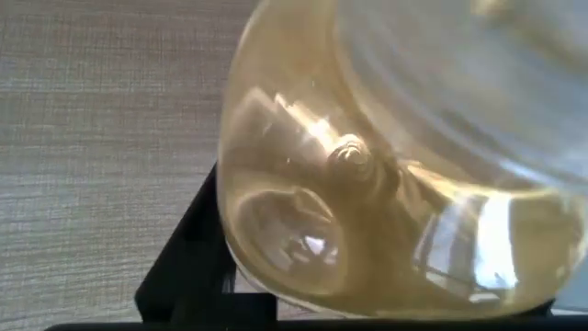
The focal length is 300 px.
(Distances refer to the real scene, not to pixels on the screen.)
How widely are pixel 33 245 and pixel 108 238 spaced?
0.032m

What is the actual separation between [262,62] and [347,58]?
0.204ft

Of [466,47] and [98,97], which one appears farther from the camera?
[466,47]

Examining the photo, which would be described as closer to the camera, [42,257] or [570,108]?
[42,257]

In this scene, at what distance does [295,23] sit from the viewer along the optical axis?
0.220 meters

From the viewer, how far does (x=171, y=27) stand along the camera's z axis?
7.92 inches

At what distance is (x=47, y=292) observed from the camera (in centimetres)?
13.5

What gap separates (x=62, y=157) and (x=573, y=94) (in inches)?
13.53

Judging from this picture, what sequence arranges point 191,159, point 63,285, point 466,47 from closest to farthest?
point 63,285, point 191,159, point 466,47

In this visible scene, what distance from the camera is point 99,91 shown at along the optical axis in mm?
173

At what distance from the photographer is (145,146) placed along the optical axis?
0.560 feet

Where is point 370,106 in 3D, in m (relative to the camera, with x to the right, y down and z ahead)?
(0.054, -0.040, 0.203)

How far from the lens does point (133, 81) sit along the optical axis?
0.595ft

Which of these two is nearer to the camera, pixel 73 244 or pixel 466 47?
pixel 73 244

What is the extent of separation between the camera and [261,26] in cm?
21.7

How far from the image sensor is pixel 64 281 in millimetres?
138

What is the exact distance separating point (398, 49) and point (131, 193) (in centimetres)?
20.7

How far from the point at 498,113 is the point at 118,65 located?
0.858 feet

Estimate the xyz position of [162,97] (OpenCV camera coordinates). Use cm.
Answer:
(-8.1, -4.1, 18.4)

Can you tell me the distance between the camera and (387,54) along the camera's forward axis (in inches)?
8.69

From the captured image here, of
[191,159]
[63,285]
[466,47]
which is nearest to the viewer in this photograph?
[63,285]

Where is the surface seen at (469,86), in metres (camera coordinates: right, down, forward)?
(0.133, -0.058, 0.222)

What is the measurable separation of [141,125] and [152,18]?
0.261 feet
